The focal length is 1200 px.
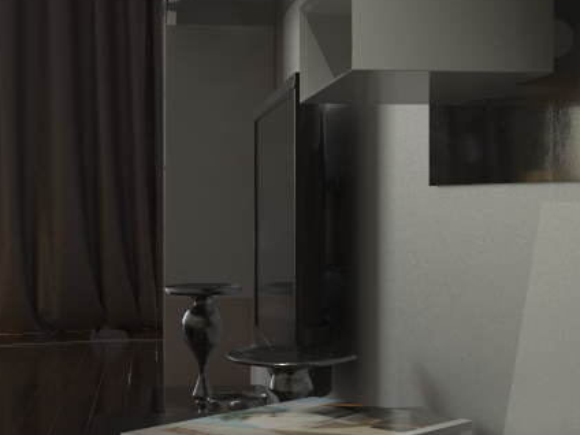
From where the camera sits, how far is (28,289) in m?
7.53

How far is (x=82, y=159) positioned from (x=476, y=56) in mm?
6456

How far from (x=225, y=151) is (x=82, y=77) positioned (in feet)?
11.4

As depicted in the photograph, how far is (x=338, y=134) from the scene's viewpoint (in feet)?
9.20

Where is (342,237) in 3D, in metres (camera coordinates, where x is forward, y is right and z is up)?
(2.72, 0.12, -0.04)

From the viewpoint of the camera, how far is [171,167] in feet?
13.9

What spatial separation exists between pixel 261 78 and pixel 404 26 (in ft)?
10.0

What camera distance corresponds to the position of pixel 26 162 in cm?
747

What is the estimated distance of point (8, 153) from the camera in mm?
7300

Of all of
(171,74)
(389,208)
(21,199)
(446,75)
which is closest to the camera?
(446,75)

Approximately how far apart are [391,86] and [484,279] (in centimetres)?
30

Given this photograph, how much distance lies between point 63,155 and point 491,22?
20.8 feet

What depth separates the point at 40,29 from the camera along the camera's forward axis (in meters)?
7.42

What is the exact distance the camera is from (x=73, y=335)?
24.3 ft

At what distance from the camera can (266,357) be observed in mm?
2007

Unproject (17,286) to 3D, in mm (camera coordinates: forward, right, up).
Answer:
(7397, -1666, -422)

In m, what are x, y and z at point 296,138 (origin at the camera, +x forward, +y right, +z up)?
(2.43, 0.01, 0.16)

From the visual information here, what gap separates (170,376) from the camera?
537 cm

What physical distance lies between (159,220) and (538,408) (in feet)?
20.6

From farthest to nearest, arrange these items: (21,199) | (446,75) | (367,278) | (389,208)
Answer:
(21,199) > (367,278) > (389,208) > (446,75)

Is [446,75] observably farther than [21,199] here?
No

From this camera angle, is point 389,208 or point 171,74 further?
point 171,74
